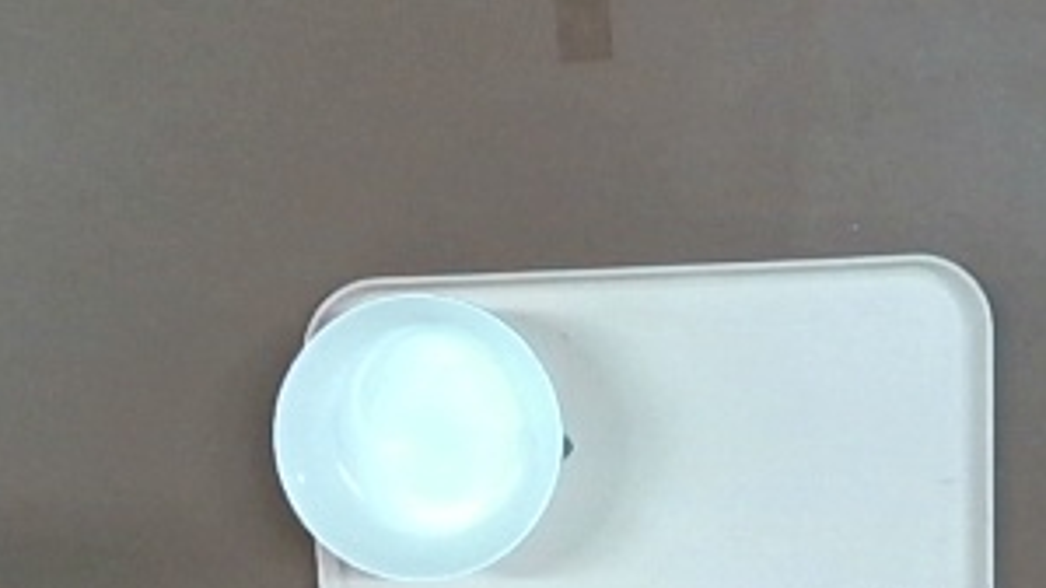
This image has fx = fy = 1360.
Width across the bowl at (414, 425), please.
A: 0.118 m
B: 0.040 m
C: 0.069 m
Answer: A
